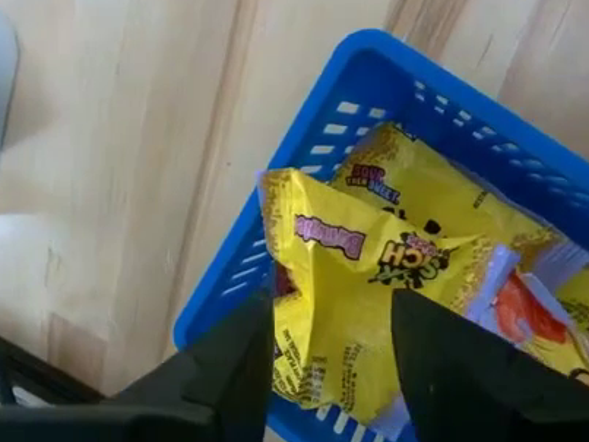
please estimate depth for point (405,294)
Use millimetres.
102 mm.

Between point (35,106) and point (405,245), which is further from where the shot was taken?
Point (35,106).

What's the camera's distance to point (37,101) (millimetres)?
223 mm.

